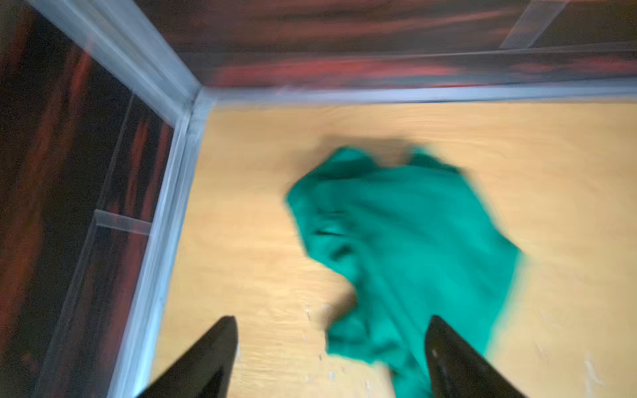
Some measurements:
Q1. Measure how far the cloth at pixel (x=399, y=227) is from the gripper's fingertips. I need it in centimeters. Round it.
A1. The straight-line distance between the gripper tips and the cloth at pixel (x=399, y=227) is 12 centimeters.

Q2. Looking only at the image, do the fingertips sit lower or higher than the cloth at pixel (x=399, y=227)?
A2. The fingertips are lower in the image.

